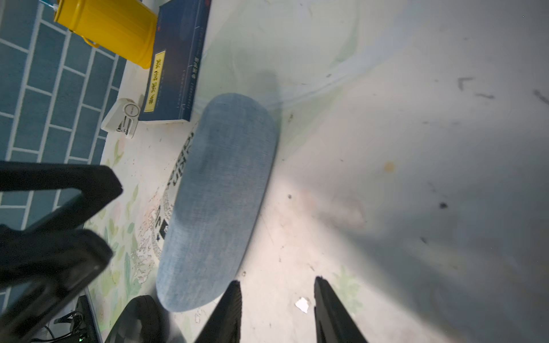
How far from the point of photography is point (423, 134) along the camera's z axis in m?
0.113

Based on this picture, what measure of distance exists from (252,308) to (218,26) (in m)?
0.303

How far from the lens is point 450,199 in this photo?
103 mm

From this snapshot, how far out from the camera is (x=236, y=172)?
14.3 cm

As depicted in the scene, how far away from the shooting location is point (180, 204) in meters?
0.128

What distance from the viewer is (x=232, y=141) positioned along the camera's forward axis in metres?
0.138

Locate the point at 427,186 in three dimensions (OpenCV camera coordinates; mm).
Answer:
(85, 5, 109)

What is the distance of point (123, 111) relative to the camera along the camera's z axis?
339mm

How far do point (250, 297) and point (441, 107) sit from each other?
0.616ft

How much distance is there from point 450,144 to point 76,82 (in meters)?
0.674

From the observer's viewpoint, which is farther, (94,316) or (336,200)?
(94,316)

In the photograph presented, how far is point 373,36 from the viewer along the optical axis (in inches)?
5.37

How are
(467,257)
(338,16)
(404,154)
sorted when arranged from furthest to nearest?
(338,16), (404,154), (467,257)

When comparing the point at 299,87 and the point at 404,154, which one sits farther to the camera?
the point at 299,87

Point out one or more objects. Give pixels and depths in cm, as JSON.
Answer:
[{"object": "yellow pencil cup", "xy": [113, 26], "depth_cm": 29.1}, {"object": "blue book", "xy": [178, 59], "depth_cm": 27.7}]

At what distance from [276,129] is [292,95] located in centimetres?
3.0

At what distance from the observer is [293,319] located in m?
0.144

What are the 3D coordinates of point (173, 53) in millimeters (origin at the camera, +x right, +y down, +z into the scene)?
(-155, -174, 290)
